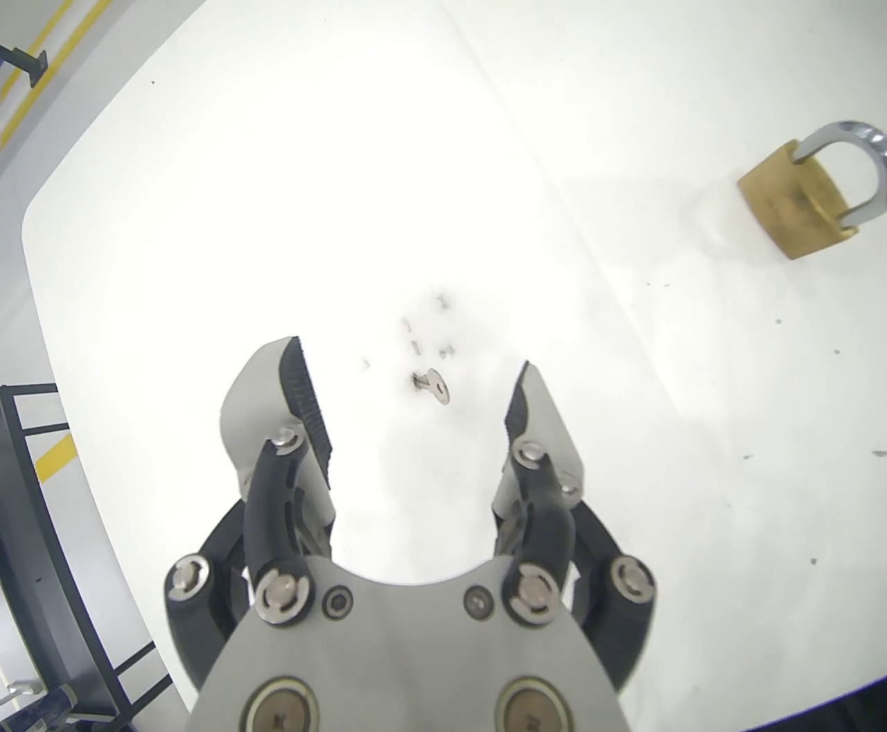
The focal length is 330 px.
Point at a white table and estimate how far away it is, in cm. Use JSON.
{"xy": [346, 173], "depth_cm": 20.1}
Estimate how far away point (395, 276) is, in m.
0.195
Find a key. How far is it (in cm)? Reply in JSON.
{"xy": [434, 386], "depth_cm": 19.1}
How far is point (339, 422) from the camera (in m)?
0.210
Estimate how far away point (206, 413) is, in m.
0.240
